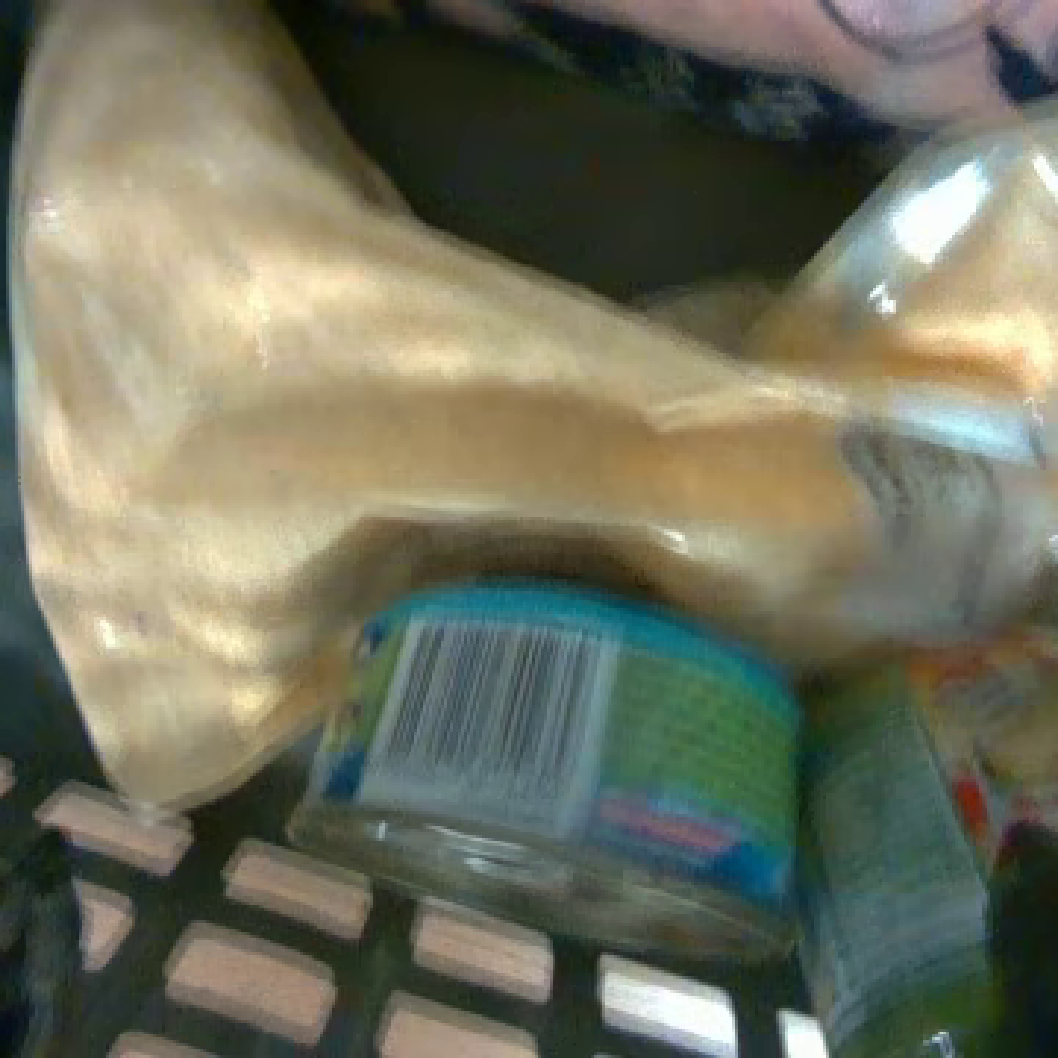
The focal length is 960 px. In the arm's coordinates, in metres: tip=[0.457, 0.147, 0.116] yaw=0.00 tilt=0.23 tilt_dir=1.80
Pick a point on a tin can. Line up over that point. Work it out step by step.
Tin can: pixel (553, 756)
Going straight down, the gripper lands at: (556, 747)
Gap right in the image ≈ -0.001 m
Gap up in the image ≈ -0.001 m
Image right, in the arm's axes = (cos(yaw), sin(yaw)) = (cos(0.00), sin(0.00)) = (1.000, 0.000)
Image up, in the arm's axes = (-sin(yaw), cos(yaw)) = (0.000, 1.000)
Move = gap right · image right + gap up · image up = -0.001 · (1.000, 0.000) + (-0.001) · (0.000, 1.000) = (-0.001, -0.001) m
New position = tip + move = (0.457, 0.147) + (-0.001, -0.001) = (0.456, 0.146) m
Distance to move = √((-0.001)² + (-0.001)²) = 0.001 m
Lined up before the move (within 0.02 m)? 0.001 < 0.02, so yes
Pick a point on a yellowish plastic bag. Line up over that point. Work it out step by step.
Yellowish plastic bag: pixel (348, 442)
Going straight down, the gripper lands at: (556, 747)
Gap right in the image ≈ -0.032 m
Gap up in the image ≈ 0.037 m
Image right, in the arm's axes = (cos(yaw), sin(yaw)) = (cos(0.00), sin(0.00)) = (1.000, 0.000)
Image up, in the arm's axes = (-sin(yaw), cos(yaw)) = (0.000, 1.000)
Move = gap right · image right + gap up · image up = -0.032 · (1.000, 0.000) + 0.037 · (0.000, 1.000) = (-0.032, 0.037) m
New position = tip + move = (0.457, 0.147) + (-0.032, 0.037) = (0.425, 0.184) m
Distance to move = √((-0.032)² + 0.037²) = 0.049 m
Lined up before the move (within 0.02 m)? 0.049 ≥ 0.02, so no
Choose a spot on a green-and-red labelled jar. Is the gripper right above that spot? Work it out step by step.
Green-and-red labelled jar: pixel (994, 809)
Going straight down, the gripper lands at: (556, 747)
Gap right in the image ≈ 0.059 m
Gap up in the image ≈ -0.009 m
Image right, in the arm's axes = (cos(yaw), sin(yaw)) = (cos(0.00), sin(0.00)) = (1.000, 0.000)
Image up, in the arm's axes = (-sin(yaw), cos(yaw)) = (0.000, 1.000)
Move = gap right · image right + gap up · image up = 0.059 · (1.000, 0.000) + (-0.009) · (0.000, 1.000) = (0.059, -0.009) m
New position = tip + move = (0.457, 0.147) + (0.059, -0.009) = (0.516, 0.138) m
Distance to move = √(0.059² + (-0.009)²) = 0.060 m
Lined up (within 0.02 m)? 0.060 ≥ 0.02, so no
